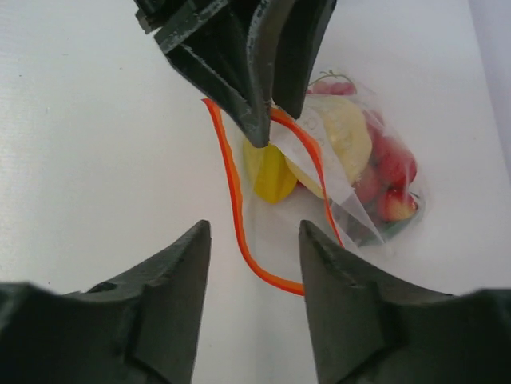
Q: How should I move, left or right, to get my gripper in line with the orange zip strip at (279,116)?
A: The answer is right.
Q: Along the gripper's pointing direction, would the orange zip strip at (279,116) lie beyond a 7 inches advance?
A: No
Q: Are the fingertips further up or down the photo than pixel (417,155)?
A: In the photo, the fingertips appear further down.
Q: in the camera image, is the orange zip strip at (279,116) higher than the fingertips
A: Yes.
